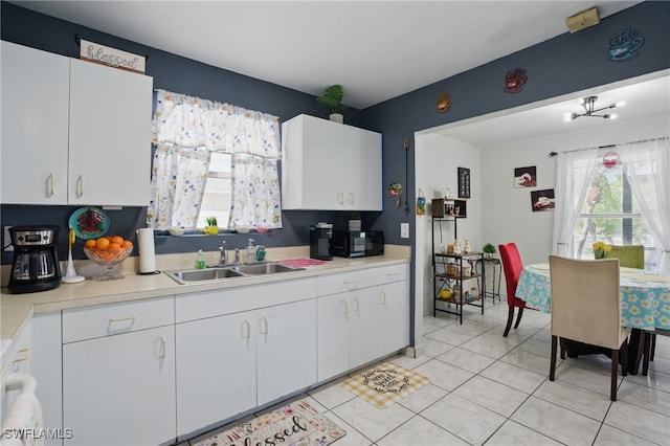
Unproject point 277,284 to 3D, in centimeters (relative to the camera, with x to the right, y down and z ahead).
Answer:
(-38, 41, 218)

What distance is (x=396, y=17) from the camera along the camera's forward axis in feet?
6.45

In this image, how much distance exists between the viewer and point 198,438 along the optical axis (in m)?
1.93

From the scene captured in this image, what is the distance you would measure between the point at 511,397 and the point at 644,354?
1322 millimetres

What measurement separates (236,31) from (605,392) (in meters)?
3.65

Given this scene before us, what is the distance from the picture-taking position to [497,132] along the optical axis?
452 centimetres

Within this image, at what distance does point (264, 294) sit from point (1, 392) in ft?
4.31

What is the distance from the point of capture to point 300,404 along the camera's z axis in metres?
2.27

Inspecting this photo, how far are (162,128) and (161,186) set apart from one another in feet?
1.38

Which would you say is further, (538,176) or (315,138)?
(538,176)

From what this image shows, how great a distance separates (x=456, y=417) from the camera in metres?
2.12

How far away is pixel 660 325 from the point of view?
2.34m

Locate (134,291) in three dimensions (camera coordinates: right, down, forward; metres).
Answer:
(-1.01, 0.35, 1.65)

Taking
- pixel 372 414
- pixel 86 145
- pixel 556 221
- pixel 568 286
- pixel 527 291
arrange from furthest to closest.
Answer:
1. pixel 556 221
2. pixel 527 291
3. pixel 568 286
4. pixel 372 414
5. pixel 86 145

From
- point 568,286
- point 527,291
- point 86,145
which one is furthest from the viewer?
point 527,291

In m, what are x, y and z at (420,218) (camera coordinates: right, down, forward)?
(0.80, -0.04, 3.07)

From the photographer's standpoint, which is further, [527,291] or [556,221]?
[556,221]

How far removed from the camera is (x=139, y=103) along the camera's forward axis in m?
1.99

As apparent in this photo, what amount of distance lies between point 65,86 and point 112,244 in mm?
892

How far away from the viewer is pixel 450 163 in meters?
4.88

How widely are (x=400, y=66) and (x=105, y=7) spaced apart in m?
1.96

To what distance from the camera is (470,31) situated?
212 centimetres

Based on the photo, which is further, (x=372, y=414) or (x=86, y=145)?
(x=372, y=414)
